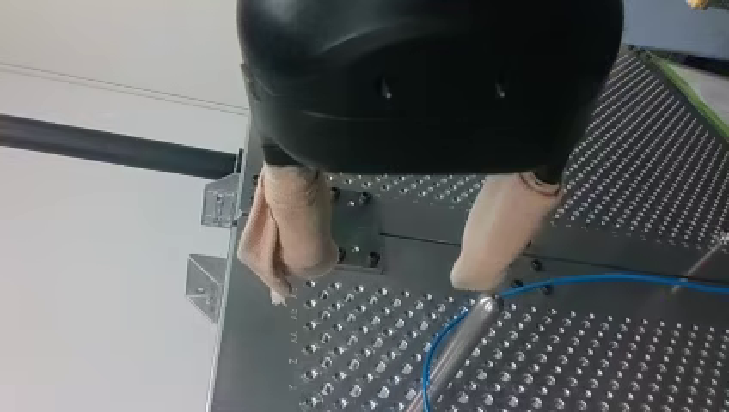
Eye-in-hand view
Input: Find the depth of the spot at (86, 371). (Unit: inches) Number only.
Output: 39.9
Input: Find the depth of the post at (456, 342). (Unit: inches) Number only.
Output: 9.8
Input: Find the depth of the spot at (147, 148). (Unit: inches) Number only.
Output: 20.5
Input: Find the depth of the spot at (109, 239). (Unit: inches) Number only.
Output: 49.3
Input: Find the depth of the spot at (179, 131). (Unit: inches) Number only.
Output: 62.8
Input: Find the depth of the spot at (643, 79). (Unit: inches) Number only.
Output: 39.9
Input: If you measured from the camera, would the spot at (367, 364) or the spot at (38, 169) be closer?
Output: spot at (367, 364)
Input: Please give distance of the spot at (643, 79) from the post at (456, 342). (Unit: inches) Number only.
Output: 38.0
